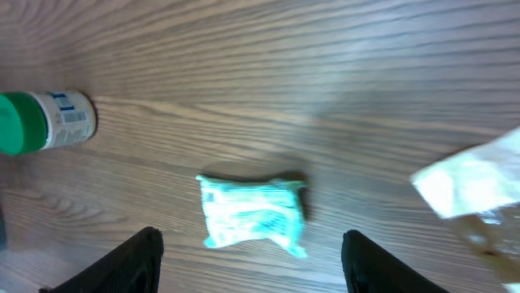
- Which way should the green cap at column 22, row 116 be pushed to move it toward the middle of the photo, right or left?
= right
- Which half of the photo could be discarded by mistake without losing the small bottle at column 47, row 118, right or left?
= right
